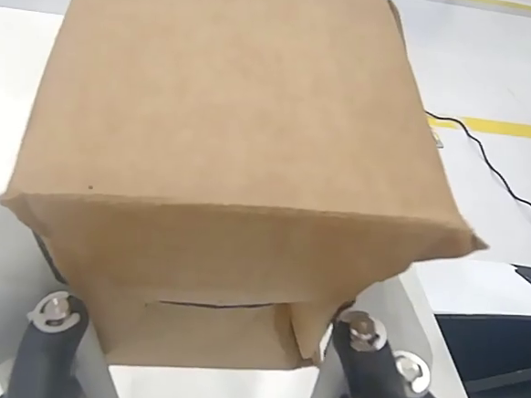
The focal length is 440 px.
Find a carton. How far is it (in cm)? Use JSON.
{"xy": [222, 115], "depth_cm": 7.7}
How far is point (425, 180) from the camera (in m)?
0.075
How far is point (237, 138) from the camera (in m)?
0.075
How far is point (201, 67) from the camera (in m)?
0.083
